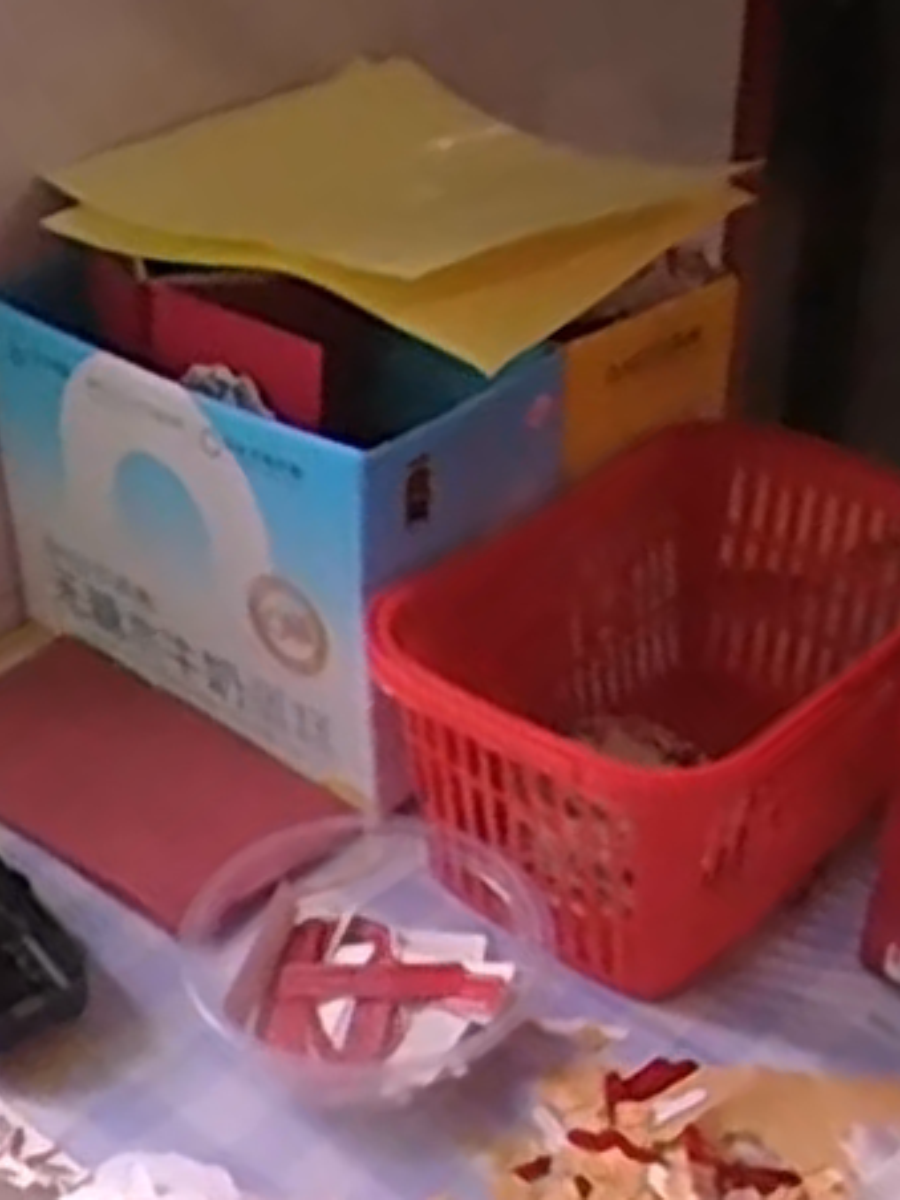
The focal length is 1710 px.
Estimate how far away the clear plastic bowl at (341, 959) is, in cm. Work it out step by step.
Opposite edges: (182, 950), (549, 950)
Real size ≈ 12.2 cm
Size in pixels = 549 - 182 = 367 px
Distance from the camera = focal length × real size / size in pixels = 1710 × 12.2 / 367 = 56.8 cm
